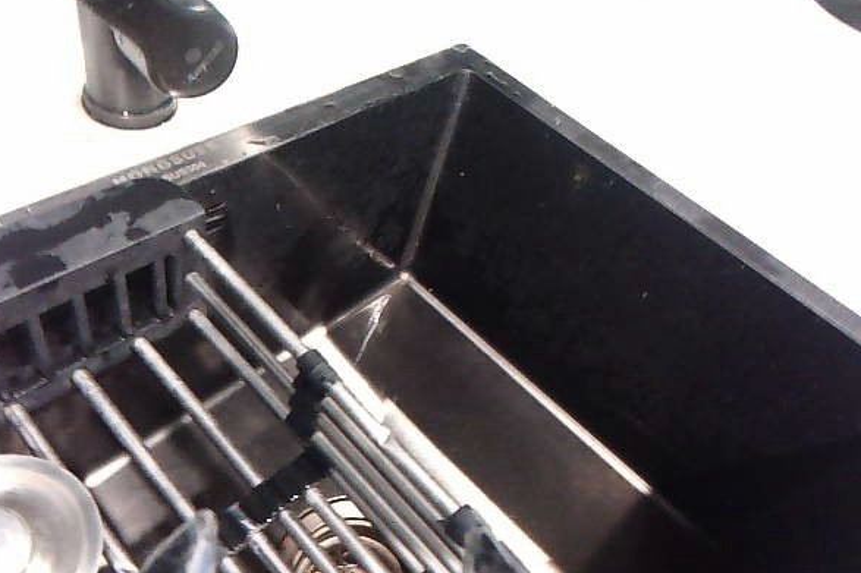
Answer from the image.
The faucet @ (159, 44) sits 0.234 m from the gripper's fingertips.
